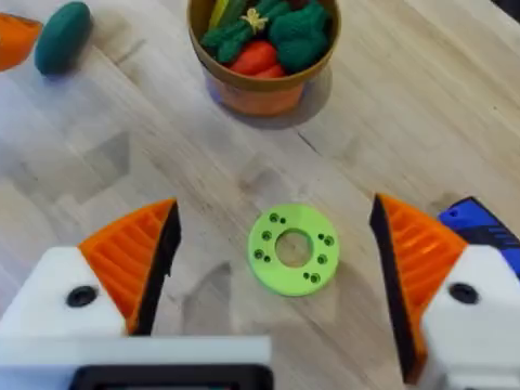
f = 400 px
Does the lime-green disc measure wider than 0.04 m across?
Yes.
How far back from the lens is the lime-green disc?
0.390 m.
